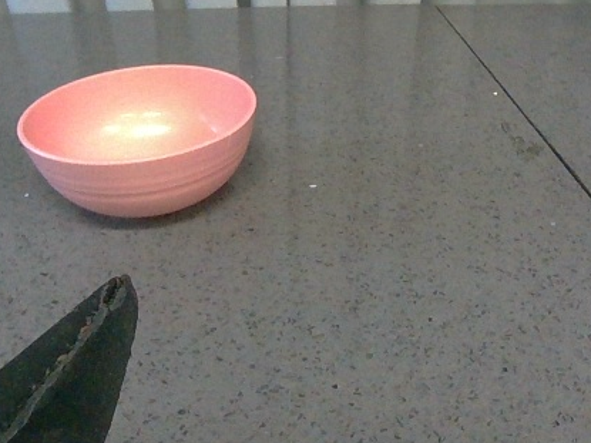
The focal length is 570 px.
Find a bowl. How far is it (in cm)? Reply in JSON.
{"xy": [137, 140], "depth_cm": 39.1}
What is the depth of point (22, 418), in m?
0.066
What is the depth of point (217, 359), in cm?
24.2
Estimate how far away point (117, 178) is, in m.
0.279
